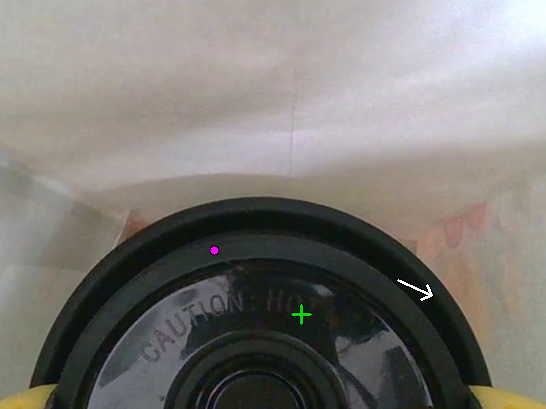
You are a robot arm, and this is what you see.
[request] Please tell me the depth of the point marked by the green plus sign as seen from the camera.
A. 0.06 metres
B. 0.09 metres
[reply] B. 0.09 metres
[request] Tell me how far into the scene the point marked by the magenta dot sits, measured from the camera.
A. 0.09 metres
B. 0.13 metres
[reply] A. 0.09 metres
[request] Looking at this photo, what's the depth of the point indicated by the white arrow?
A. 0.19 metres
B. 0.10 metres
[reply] B. 0.10 metres
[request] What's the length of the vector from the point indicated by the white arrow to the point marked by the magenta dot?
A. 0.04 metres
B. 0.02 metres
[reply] A. 0.04 metres
